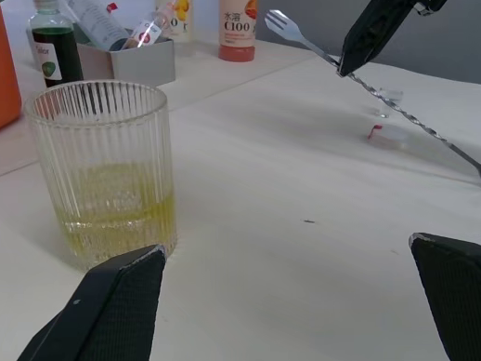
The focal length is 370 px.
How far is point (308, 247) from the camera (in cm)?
24.5
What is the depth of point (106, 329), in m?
0.065
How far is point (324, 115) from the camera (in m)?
0.435
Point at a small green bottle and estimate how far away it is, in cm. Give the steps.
Location: (52, 29)
Endpoints: (34, 42), (72, 33)
Apparent size = √((72 - 34)² + (42 - 33)²) = 39 px
Actual size ≈ 3.6 cm
Depth = focal length · actual size / apparent size = 370 · 3.6 / 39 = 34.2 cm
